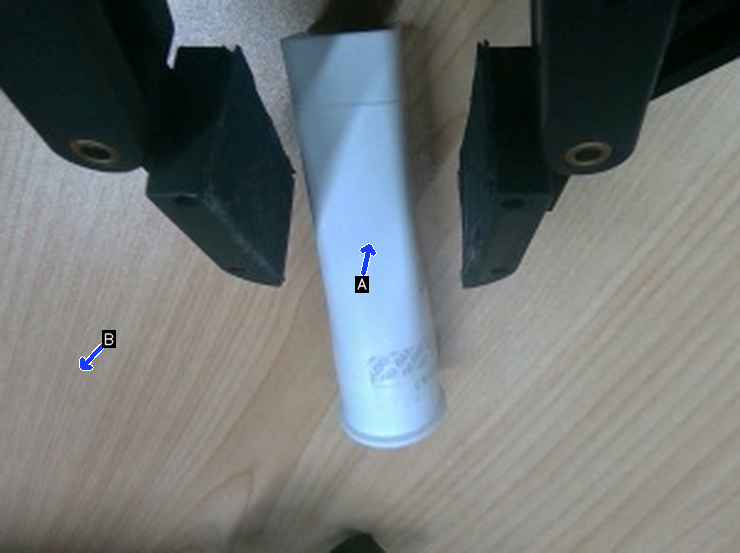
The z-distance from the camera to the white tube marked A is 0.09 m.
